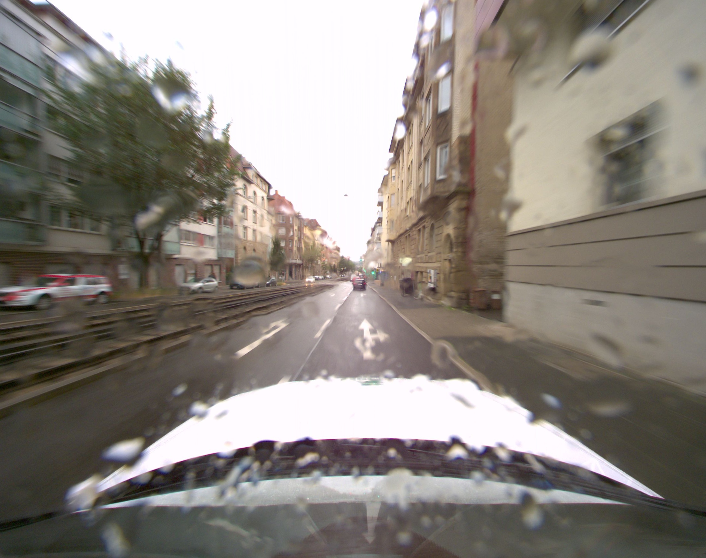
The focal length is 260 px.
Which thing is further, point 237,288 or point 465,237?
point 237,288

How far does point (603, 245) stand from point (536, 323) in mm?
2351

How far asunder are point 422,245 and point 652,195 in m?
15.6

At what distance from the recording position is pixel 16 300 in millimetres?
10975

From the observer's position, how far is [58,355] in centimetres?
516

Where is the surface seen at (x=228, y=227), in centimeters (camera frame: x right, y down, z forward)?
(-1745, -663, 3555)

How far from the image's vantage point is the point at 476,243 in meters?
11.4

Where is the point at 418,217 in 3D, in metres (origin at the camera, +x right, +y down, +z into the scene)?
(4.39, -4.27, 19.20)

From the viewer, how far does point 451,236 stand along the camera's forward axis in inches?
500

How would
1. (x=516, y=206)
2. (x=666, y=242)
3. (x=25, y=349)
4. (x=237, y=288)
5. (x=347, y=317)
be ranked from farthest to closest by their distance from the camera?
(x=237, y=288) > (x=347, y=317) > (x=516, y=206) > (x=25, y=349) > (x=666, y=242)

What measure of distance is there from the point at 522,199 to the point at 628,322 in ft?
12.6

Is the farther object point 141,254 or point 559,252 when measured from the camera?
point 141,254

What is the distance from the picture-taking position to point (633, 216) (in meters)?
4.01

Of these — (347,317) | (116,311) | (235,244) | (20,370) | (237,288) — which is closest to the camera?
(20,370)

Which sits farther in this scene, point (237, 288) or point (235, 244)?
point (235, 244)

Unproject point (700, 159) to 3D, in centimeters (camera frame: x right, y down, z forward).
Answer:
(421, -143, 325)

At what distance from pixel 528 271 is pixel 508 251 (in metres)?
1.05

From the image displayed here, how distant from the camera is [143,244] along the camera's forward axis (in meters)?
18.3

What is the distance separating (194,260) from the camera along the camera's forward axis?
2956 cm

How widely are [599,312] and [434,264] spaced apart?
1084 cm

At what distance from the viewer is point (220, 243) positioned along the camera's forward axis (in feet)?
131

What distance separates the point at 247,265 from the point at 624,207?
4513 centimetres

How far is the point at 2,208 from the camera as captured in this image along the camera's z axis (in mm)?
14920
